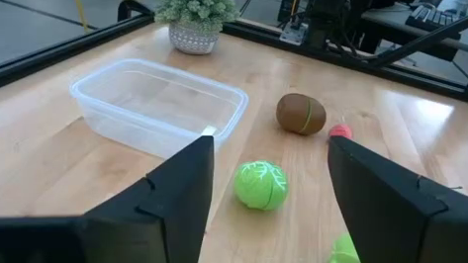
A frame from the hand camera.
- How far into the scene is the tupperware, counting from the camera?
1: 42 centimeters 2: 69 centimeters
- 1
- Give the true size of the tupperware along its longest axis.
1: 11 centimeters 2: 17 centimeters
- 2
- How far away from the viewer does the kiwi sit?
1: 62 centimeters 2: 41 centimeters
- 2
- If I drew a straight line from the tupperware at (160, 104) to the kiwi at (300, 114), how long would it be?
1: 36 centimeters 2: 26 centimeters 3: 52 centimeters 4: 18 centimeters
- 4
